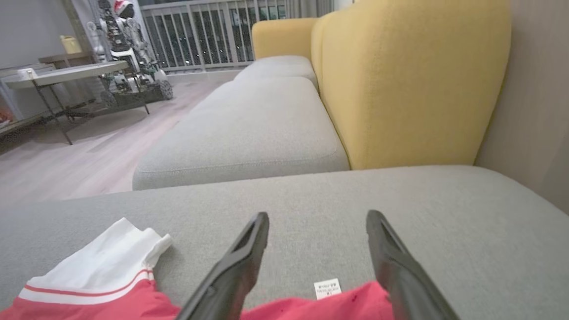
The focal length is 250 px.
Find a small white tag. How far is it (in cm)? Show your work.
Location: (326, 288)
Edges: (315, 291), (339, 286)
Span in pixels = sqrt((339 - 315)^2 + (291 - 286)^2) = 25 px
Real span ≈ 2.5 cm
Distance = focal length * real span / span in pixels = 250 * 2.5 / 25 = 25.0 cm
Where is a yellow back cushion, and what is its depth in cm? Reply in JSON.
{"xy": [414, 53], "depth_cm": 45.8}
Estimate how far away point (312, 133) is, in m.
0.689
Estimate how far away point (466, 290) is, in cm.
24.3
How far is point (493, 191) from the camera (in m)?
0.400
